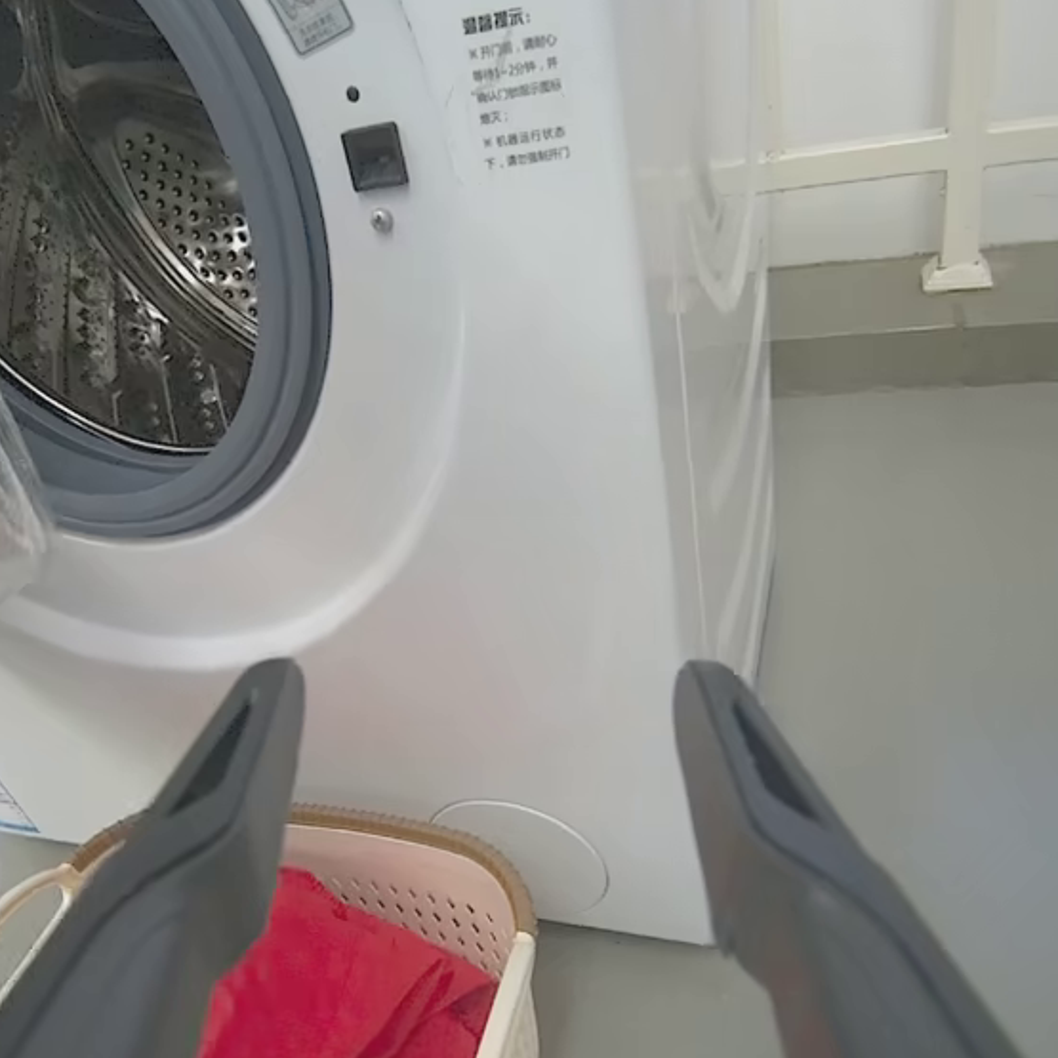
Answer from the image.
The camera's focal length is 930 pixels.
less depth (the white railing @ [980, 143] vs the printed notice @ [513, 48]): the printed notice
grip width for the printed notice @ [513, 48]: 29 mm
